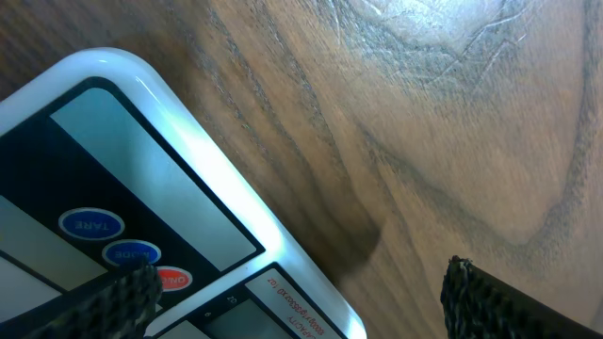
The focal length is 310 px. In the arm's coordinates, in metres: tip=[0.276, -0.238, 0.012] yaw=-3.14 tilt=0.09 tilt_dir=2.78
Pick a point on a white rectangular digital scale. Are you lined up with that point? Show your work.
White rectangular digital scale: at (124, 188)
Going straight down, the gripper lands at: (297, 251)
Offset right in the picture ≈ -0.047 m
Offset up in the picture ≈ 0.031 m
Picture right, in the arm's axes = (cos(yaw), sin(yaw)) = (cos(-3.14), sin(-3.14)) = (-1.000, -0.002)
Picture up, in the arm's axes = (-sin(yaw), cos(yaw)) = (0.002, -1.000)
Move = offset right × picture right + offset up × picture up = -0.047 × (-1.000, -0.002) + 0.031 × (0.002, -1.000) = (0.047, -0.031) m
New position = tip + move = (0.276, -0.238) + (0.047, -0.031) = (0.323, -0.269) m
Distance to move = √(0.047² + (-0.031)²) = 0.056 m
Lined up (within 0.02 m)? 0.056 ≥ 0.02, so no
